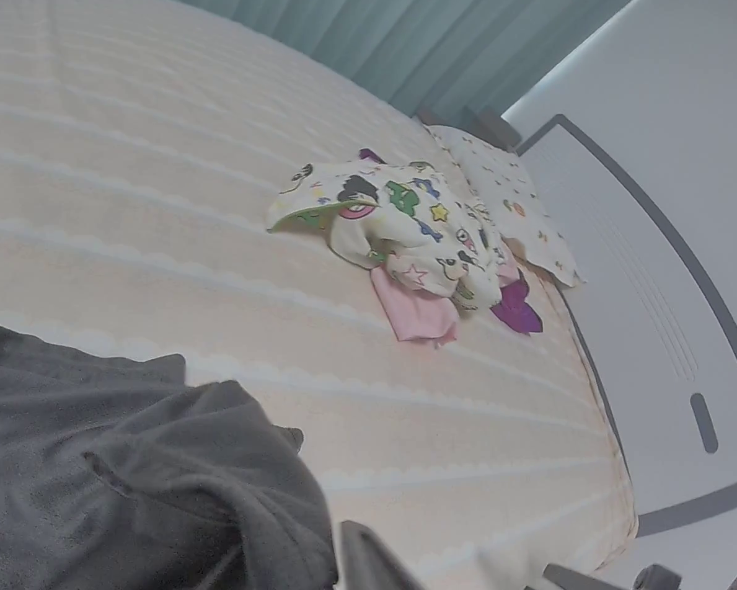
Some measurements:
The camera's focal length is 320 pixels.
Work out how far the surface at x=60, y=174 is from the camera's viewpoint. 19.3 centimeters
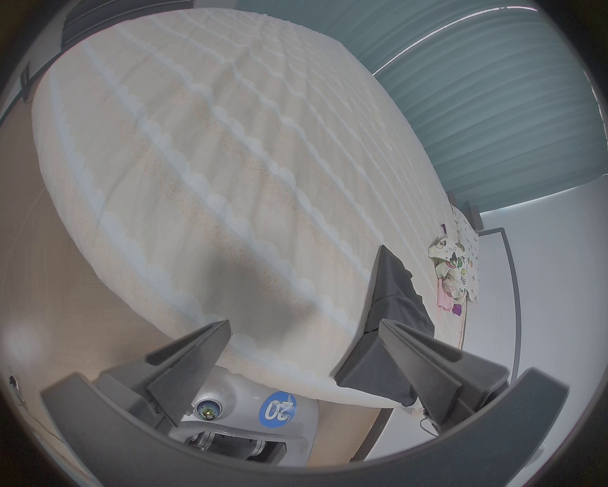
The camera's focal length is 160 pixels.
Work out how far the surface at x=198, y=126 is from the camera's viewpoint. 12.3 centimeters
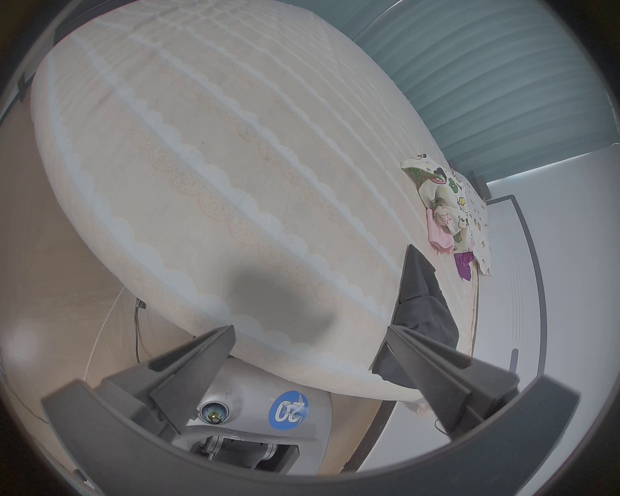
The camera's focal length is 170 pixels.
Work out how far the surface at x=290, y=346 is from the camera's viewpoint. 12.9 centimeters
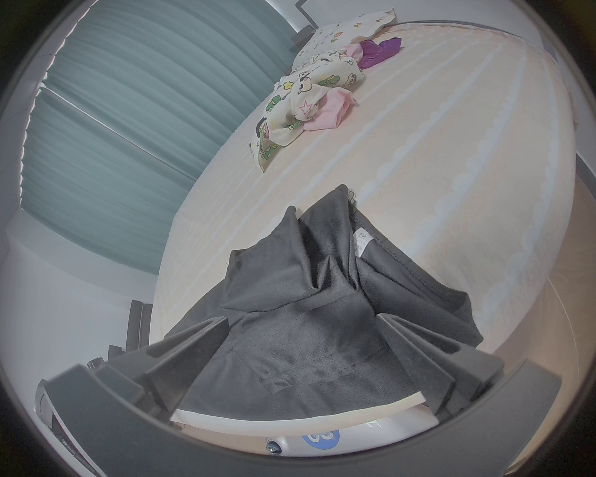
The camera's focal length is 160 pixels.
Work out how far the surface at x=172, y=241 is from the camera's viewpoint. 81.5 centimeters
